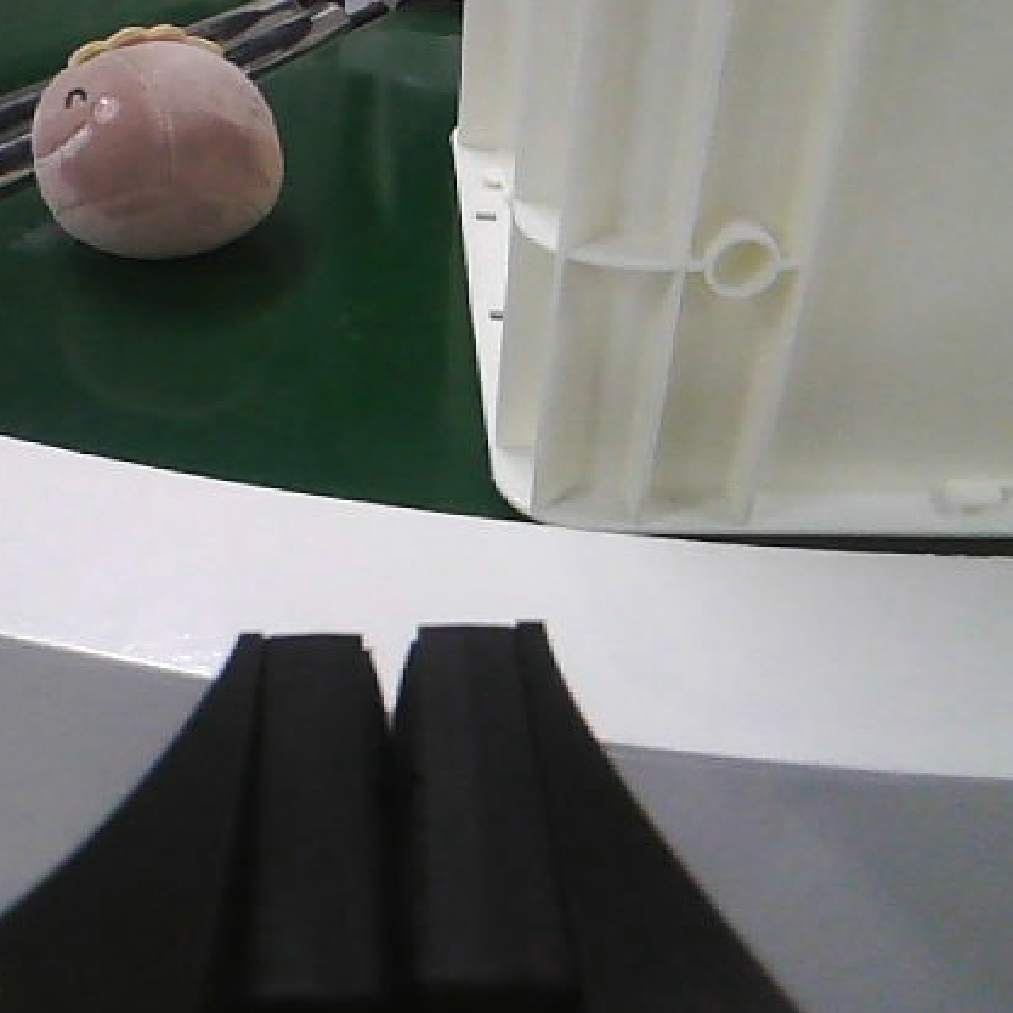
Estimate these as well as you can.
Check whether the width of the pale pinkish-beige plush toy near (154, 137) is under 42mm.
no
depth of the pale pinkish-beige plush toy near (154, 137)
I'd say 41cm.
